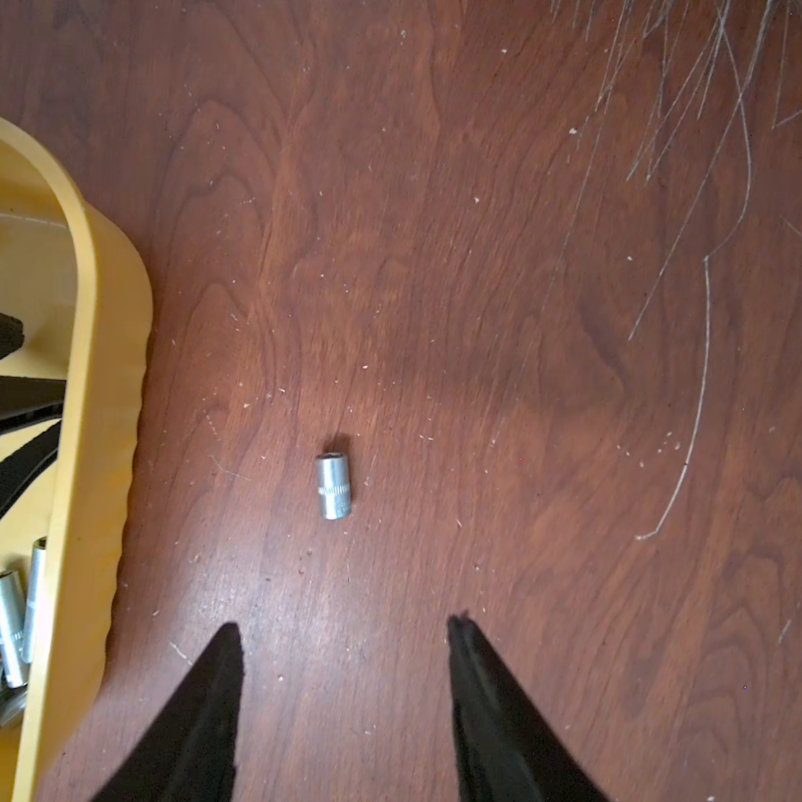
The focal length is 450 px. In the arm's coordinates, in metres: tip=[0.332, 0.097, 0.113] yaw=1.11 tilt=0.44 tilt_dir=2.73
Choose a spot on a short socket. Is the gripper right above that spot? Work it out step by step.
Short socket: at (330, 463)
Where the gripper would land: (362, 513)
Offset right in the picture ≈ -0.013 m
Offset up in the picture ≈ 0.022 m
Picture right, in the arm's axes = (cos(yaw), sin(yaw)) = (cos(1.11), sin(1.11)) = (0.445, 0.896)
Picture up, in the arm's axes = (-sin(yaw), cos(yaw)) = (-0.896, 0.445)
Move = offset right × picture right + offset up × picture up = -0.013 × (0.445, 0.896) + 0.022 × (-0.896, 0.445) = (-0.025, -0.002) m
Goal = tip + move = (0.332, 0.097) + (-0.025, -0.002) = (0.307, 0.095) m
Distance to move = √((-0.025)² + (-0.002)²) = 0.025 m
Lined up (within 0.02 m)? 0.025 ≥ 0.02, so no
